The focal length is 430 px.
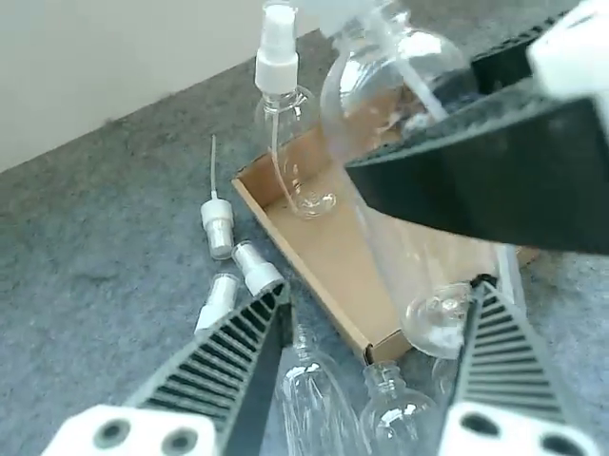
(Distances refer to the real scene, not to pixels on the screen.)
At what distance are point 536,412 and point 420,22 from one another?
16.59 inches

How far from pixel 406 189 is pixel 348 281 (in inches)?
7.38

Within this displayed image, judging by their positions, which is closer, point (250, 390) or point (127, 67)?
point (250, 390)

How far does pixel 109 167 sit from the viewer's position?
391 mm

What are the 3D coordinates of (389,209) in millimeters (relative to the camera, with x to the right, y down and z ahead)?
(20, -4, 100)

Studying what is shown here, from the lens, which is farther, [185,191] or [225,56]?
[225,56]

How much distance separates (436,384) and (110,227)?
269 millimetres

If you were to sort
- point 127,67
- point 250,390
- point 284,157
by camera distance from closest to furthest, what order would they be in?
1. point 250,390
2. point 284,157
3. point 127,67

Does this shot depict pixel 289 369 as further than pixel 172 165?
No

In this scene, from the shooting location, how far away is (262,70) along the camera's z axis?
0.223 meters

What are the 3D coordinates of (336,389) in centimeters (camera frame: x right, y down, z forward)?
(1.8, 9.0, 23.8)

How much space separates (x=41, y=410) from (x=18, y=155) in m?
0.268

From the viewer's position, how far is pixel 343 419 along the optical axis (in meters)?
0.229

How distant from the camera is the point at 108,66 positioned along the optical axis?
1.311 ft

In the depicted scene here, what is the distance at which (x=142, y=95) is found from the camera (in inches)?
16.92

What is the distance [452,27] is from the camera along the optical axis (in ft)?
1.321

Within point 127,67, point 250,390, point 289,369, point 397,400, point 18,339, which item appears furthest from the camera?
point 127,67

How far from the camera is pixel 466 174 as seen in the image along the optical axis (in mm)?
78

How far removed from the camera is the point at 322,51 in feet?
1.393

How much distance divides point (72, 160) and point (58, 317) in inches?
6.66

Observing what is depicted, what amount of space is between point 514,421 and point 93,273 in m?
0.317

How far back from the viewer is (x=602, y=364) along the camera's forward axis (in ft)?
0.717

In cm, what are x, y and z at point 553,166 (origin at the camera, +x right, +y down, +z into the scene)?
(3.7, -0.9, 6.4)
